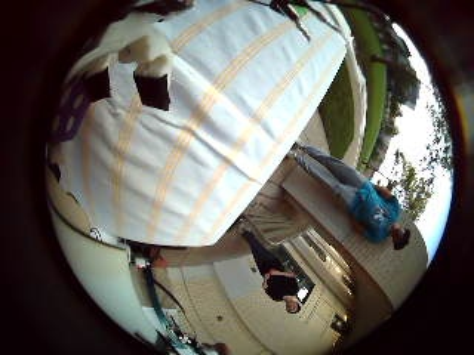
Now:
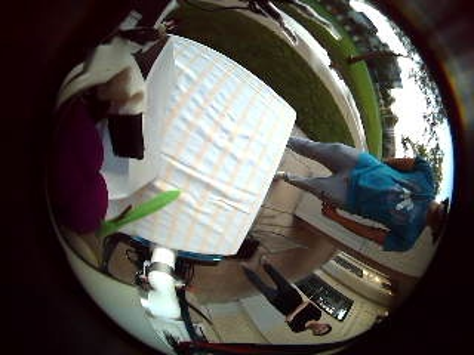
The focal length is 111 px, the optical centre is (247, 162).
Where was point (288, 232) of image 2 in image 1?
[270, 204]
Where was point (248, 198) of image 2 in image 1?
[260, 143]
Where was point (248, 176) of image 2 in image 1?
[274, 85]
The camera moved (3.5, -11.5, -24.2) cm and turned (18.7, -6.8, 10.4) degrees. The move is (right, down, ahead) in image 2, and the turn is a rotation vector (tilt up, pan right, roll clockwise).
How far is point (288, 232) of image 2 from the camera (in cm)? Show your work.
In image 1: (270, 204)
Lens distortion: too large to triangulate
Depth: about 169.8 cm
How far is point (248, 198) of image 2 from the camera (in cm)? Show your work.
In image 1: (260, 143)
Lens distortion: small
Corrected for the turn = (260, 143) rotated by (-18.7, 6.8, -10.4) degrees = (273, 176)
Parallax in x = 273 - 248 = 25 px
Pixels from centre = 273 - 247 = 26 px
Depth = (focal length * move right - pixels from centre * move ahead) / parallax = (111 * 3.5 - 26 * (-24.2)) / 25 = (388.5 - (-629.2)) / 25 = 1017.7 / 25 = 40.7 cm
